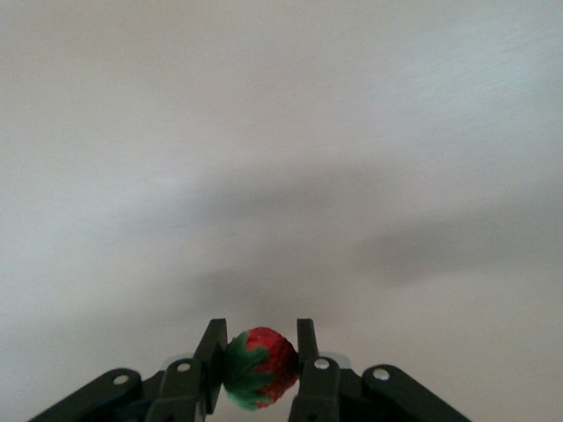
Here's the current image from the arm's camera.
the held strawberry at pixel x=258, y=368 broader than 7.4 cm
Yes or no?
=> No.
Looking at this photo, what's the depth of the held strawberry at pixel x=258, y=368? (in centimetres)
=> 13.1 cm.
